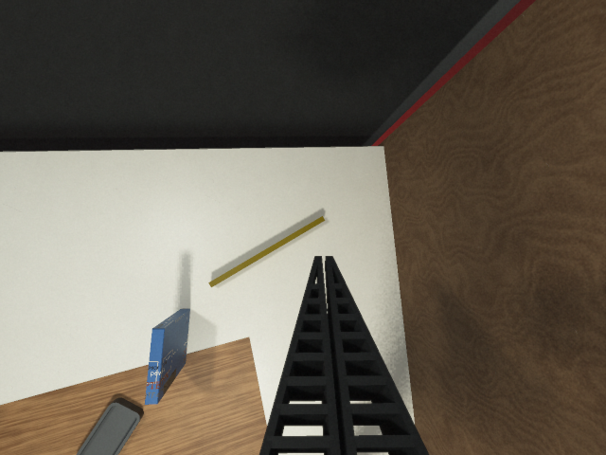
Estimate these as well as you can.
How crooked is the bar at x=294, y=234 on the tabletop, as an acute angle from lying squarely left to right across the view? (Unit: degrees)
31
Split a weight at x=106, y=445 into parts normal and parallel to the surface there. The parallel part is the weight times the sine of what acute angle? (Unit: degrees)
0
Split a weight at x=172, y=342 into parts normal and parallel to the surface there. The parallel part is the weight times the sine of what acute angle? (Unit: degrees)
90
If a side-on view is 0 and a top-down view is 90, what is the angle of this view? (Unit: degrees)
79
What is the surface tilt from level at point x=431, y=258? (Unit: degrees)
90
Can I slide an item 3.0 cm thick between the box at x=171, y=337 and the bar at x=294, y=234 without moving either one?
Yes
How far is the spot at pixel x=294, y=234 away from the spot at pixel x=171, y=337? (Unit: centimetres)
24.6
